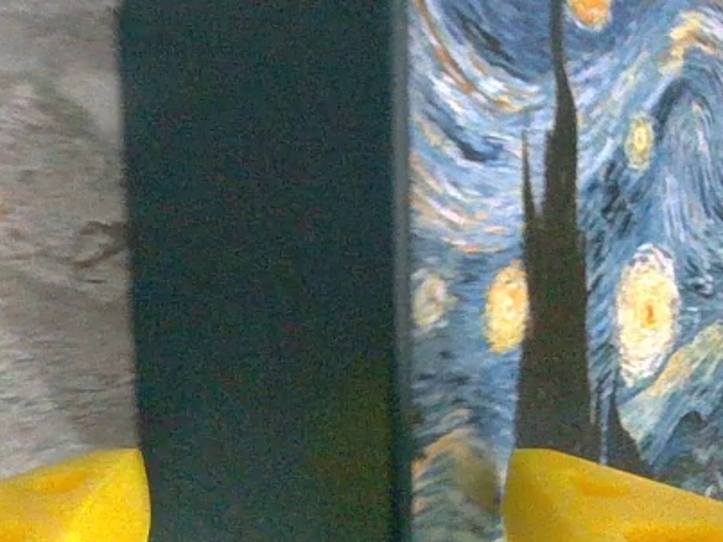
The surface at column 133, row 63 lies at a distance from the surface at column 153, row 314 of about 4.6 centimeters.
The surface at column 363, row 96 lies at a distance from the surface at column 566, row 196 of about 3.8 centimeters.
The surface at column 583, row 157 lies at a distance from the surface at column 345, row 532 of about 6.1 centimeters.
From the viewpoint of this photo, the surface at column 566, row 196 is 10.1 centimeters away.
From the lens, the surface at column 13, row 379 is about 12.3 centimeters away.
